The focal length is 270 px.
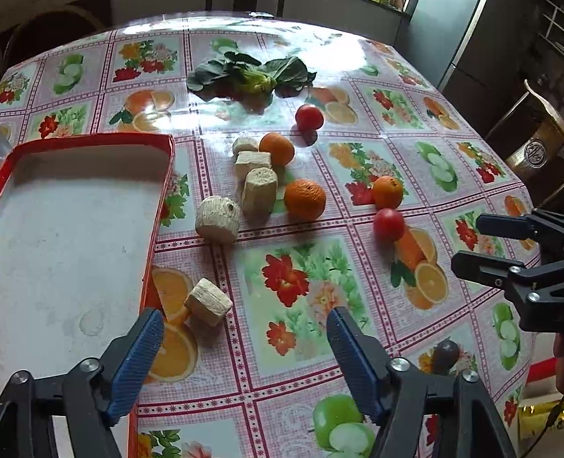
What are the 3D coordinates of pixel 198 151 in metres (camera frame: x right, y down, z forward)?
(-0.083, -0.079, 0.253)

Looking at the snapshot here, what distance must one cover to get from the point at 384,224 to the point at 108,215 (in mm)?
246

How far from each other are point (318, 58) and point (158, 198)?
36.7 centimetres

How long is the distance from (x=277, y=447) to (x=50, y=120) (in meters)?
0.436

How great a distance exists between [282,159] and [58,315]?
0.784 ft

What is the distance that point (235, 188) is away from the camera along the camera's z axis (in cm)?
23.9

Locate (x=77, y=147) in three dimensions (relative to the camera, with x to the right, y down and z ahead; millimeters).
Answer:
(-205, -88, 205)

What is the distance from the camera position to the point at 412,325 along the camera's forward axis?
208mm

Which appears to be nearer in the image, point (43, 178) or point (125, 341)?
point (125, 341)

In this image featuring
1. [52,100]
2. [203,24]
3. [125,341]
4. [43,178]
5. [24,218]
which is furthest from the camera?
[203,24]

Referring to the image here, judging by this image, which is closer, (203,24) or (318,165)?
(318,165)

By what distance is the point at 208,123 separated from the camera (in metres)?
0.277

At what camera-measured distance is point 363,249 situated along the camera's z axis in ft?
0.778

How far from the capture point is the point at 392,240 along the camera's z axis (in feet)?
0.776

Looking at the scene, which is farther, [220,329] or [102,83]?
[102,83]

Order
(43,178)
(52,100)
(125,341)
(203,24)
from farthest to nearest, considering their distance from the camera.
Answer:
(203,24)
(52,100)
(43,178)
(125,341)

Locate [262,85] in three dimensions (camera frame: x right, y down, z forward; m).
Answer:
(-0.019, -0.181, 0.300)

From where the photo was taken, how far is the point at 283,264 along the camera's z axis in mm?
211

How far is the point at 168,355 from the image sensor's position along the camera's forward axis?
15.5 cm

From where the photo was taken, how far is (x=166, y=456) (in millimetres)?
117

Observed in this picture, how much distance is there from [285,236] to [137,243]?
122 millimetres

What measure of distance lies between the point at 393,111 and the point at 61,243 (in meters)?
0.469

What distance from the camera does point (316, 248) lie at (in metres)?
0.225
